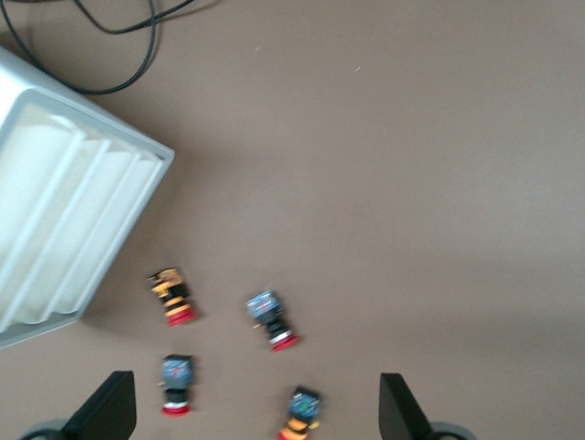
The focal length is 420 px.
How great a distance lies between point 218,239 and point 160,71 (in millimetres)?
252

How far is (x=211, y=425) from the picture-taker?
0.571 meters

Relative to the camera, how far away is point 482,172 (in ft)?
1.786

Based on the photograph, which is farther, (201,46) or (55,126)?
(201,46)

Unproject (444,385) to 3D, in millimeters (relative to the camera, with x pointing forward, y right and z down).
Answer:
(542, 201, 219)

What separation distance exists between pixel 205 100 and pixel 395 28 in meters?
0.272

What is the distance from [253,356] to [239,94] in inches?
14.26

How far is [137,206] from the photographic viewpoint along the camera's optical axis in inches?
22.54

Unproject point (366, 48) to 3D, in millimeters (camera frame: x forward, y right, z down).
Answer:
(562, 99, -226)

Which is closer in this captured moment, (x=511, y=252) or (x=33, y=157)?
(x=33, y=157)

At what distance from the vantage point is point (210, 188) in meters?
0.580

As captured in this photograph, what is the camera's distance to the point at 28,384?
601 millimetres

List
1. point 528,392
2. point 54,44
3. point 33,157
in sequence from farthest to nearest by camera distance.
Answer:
1. point 54,44
2. point 528,392
3. point 33,157

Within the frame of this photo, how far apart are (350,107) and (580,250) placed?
0.345 metres

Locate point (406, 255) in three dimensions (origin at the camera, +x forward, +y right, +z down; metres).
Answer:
(0.551, 0.151, 0.048)

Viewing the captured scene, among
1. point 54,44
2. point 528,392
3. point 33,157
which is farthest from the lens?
point 54,44

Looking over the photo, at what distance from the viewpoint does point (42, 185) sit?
372mm

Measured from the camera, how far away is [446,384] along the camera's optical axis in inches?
21.32

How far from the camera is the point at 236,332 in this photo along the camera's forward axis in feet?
1.875

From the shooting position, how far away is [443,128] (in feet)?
1.806

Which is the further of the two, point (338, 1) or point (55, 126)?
point (338, 1)

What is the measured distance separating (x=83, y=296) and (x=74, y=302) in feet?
0.043

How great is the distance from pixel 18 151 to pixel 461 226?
49.5cm
